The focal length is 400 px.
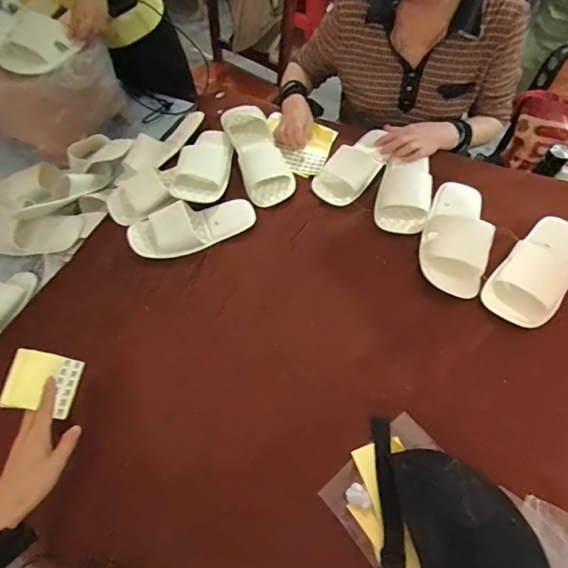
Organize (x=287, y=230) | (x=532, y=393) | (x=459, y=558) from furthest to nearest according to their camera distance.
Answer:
(x=287, y=230)
(x=532, y=393)
(x=459, y=558)

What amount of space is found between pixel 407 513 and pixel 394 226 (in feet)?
1.607

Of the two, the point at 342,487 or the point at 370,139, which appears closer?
the point at 342,487

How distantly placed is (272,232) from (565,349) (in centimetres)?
54.1

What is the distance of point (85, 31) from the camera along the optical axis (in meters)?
0.868

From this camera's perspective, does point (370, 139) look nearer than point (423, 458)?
No

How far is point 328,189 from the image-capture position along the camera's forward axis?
79.7 cm

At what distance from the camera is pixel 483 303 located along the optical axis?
694 millimetres

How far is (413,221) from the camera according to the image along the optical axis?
0.775 metres

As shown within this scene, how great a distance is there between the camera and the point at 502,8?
2.574 ft

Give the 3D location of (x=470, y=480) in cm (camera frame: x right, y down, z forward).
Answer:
(24.3, 25.6, 51.5)

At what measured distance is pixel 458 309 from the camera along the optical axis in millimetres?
689

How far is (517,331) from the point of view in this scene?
2.210ft

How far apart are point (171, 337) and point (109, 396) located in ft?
0.409

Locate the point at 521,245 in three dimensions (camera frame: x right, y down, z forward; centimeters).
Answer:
(42.6, -6.9, 70.9)

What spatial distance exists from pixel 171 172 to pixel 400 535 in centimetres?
74.2

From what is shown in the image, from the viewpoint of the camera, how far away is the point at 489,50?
82.4cm

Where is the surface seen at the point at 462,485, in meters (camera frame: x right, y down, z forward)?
(0.232, 0.262, 0.516)

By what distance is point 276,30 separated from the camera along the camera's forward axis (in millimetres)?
1461

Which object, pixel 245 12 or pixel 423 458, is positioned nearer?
pixel 423 458

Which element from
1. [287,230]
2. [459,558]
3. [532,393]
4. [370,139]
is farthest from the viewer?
[370,139]

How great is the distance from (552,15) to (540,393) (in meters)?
1.946

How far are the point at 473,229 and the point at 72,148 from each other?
869mm
